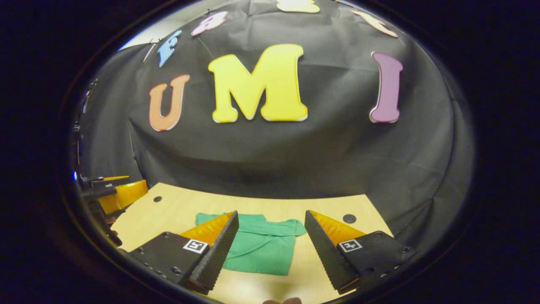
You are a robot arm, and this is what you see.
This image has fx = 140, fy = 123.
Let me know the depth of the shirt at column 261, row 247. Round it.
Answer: 11 inches
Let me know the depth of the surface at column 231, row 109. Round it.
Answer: 17 inches
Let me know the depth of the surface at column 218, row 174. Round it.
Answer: 22 inches
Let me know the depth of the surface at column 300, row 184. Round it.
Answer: 20 inches
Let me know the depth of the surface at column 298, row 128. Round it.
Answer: 16 inches
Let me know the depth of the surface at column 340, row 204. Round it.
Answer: 18 inches
